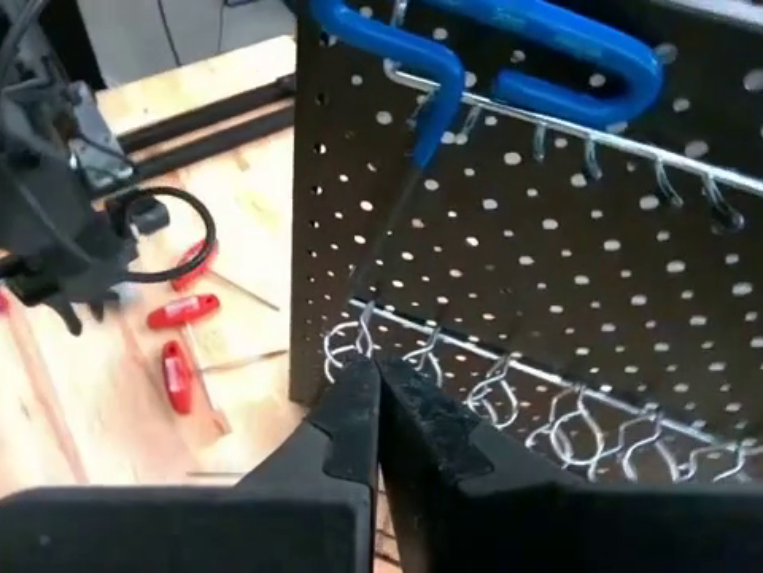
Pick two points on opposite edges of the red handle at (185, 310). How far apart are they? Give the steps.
Physical size: about 7.7 cm
Edge pixels: (146, 320), (218, 302)
Size in the image = sqrt((218 - 146)^2 + (320 - 302)^2) = 74 px
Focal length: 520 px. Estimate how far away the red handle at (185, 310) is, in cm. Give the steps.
Depth = focal length * physical size / size in the image = 520 * 7.7 / 74 = 54.1 cm
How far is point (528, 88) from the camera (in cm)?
15.7
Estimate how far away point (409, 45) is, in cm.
15.3
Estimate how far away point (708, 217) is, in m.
0.181
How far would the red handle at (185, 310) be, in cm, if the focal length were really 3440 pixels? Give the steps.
Depth = focal length * physical size / size in the image = 3440 * 7.7 / 74 = 357.9 cm
